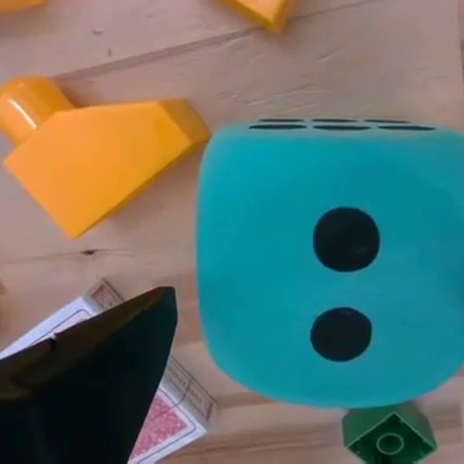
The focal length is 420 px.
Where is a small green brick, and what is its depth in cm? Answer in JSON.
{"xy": [389, 436], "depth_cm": 20.5}
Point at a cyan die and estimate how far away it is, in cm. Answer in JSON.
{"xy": [344, 276], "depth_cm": 10.9}
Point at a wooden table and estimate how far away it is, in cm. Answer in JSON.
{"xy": [396, 65], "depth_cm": 16.5}
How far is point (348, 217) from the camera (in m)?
0.104
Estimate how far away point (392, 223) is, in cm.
10.4
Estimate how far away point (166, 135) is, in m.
0.147
